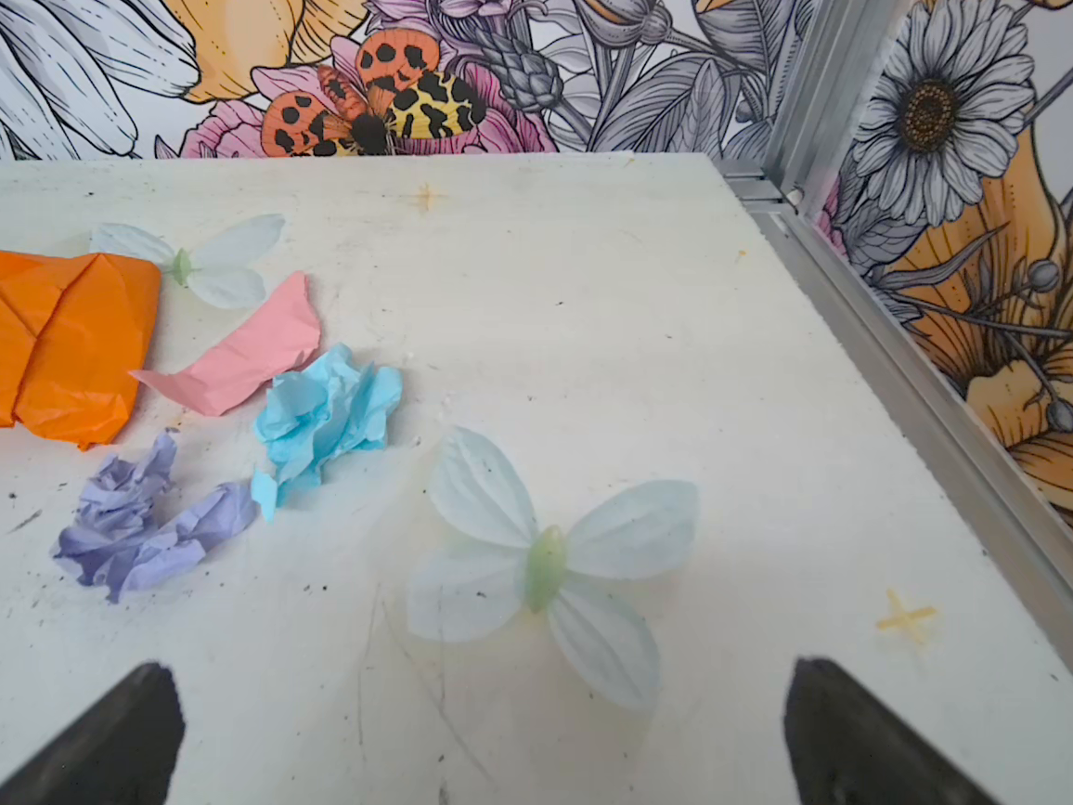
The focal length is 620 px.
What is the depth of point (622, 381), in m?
0.286
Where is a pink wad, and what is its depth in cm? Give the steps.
Pixel: (274, 341)
Opposite edges: (169, 397), (313, 311)
Size in the image = √((313 - 169)² + (397 - 311)²) = 168 px
Actual size ≈ 7.3 cm
Depth = focal length · actual size / size in the image = 620 · 7.3 / 168 = 26.9 cm
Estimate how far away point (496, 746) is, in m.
0.182
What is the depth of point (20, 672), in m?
0.190
